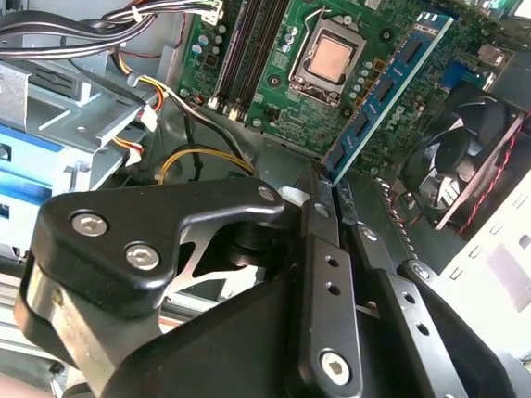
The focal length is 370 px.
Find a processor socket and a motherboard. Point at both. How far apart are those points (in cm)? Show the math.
Processor socket: pixel (326, 63), depth ~ 32.4 cm
Motherboard: pixel (289, 65), depth ~ 32.9 cm
Gap in the image plane ~ 3.3 cm
Depth gap = 32.9 - 32.4 = 0.5 cm
Straight-line distance = sqrt(gap in the image plane**2 + depth gap**2) = sqrt(3.3**2 + 0.5**2) = 3.3 cm
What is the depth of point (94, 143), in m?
0.224
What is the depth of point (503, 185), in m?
0.230
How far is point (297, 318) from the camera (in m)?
0.075
